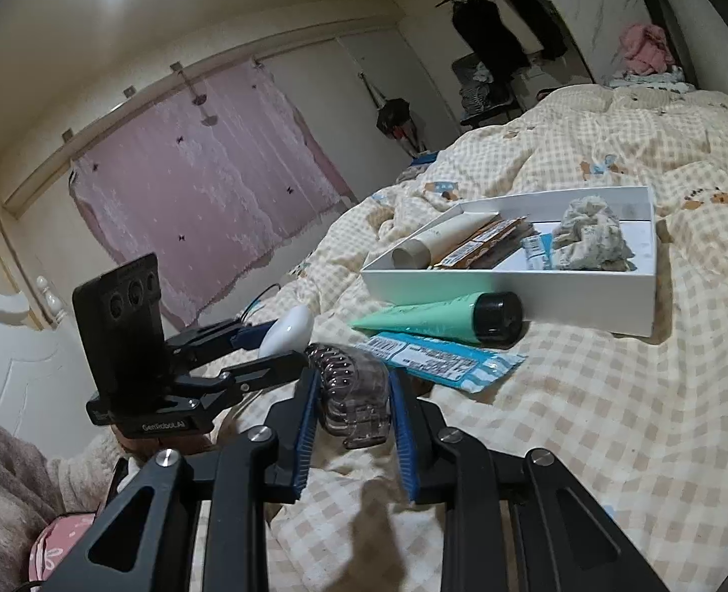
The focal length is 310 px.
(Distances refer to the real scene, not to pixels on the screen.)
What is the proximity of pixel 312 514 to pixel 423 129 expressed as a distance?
2756 millimetres

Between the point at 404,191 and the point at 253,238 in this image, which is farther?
the point at 253,238

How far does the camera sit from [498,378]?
0.13 meters

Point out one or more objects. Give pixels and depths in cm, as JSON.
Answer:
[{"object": "blue packet", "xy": [436, 360], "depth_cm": 16.8}]

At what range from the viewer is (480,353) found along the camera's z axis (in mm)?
154

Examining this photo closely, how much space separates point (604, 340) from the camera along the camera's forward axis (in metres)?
0.13

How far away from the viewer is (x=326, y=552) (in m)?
0.09

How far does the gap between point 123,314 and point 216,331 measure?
0.09m

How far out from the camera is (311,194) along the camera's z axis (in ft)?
5.87

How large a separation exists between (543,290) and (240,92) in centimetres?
195.7

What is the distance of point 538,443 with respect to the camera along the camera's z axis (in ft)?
0.33

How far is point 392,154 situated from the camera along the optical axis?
7.106 feet

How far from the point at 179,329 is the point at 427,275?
5.125 feet

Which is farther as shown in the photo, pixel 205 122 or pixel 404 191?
pixel 205 122

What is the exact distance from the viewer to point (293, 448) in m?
0.07

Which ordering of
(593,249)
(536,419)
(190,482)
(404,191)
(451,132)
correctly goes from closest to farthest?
(190,482) → (536,419) → (593,249) → (404,191) → (451,132)

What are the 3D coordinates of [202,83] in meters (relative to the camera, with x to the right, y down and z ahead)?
(-0.925, -1.247, 1.301)

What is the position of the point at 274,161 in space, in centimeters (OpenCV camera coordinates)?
(-51.9, -78.5, 163.3)
